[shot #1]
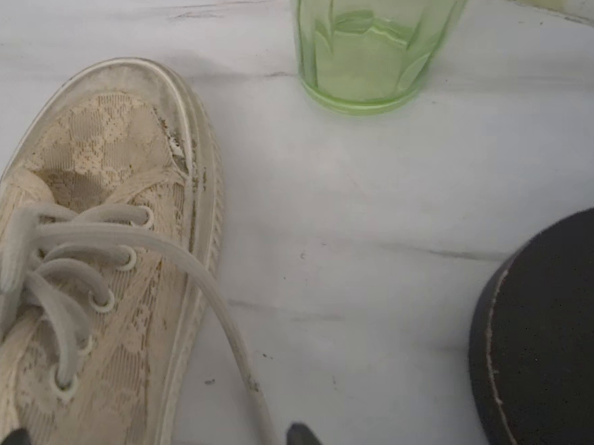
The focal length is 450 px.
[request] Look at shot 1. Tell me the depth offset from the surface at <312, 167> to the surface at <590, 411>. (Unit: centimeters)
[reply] -5.5 centimetres
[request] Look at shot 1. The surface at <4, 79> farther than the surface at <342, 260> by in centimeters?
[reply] 3.9 centimetres
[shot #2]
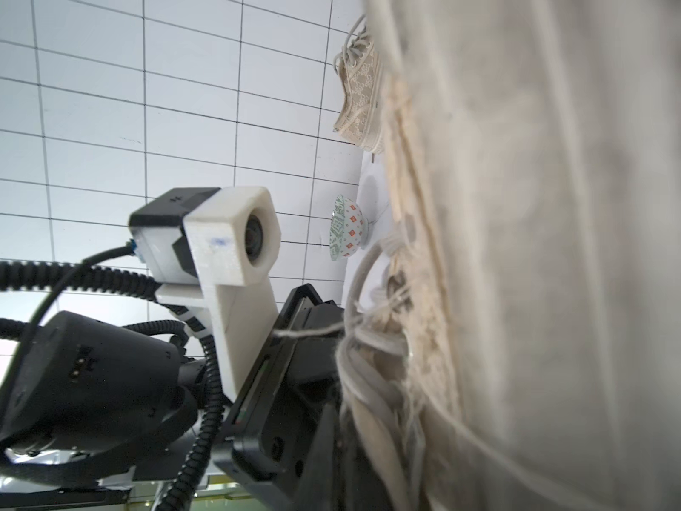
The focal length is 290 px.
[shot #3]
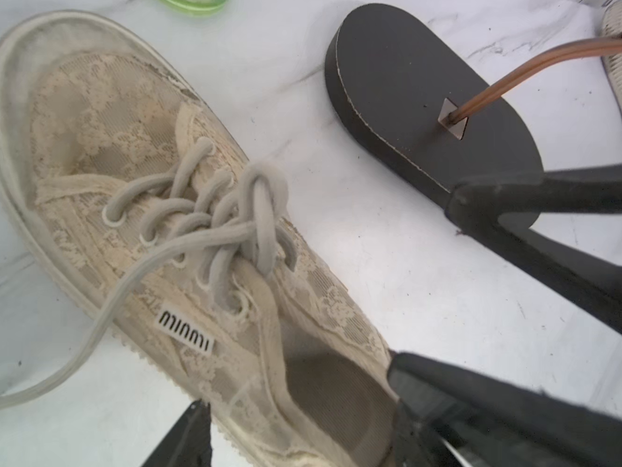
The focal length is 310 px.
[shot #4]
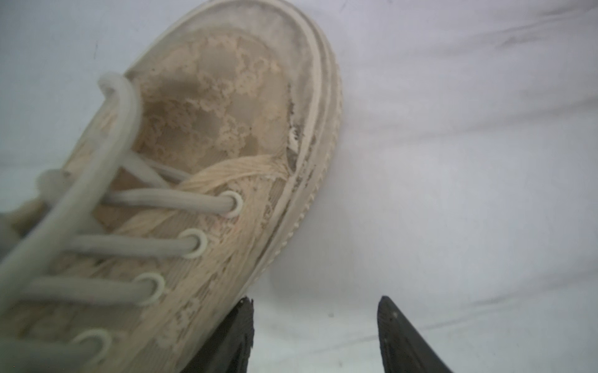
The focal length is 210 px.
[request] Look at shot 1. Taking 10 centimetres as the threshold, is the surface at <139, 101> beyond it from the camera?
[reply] yes
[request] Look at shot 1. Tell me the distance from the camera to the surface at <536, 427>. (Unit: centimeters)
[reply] 16.6 centimetres
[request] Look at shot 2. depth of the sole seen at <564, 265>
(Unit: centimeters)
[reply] 5.0 centimetres
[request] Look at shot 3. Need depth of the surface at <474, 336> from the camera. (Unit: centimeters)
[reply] 24.5 centimetres
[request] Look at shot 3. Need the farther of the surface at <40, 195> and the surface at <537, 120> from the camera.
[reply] the surface at <537, 120>
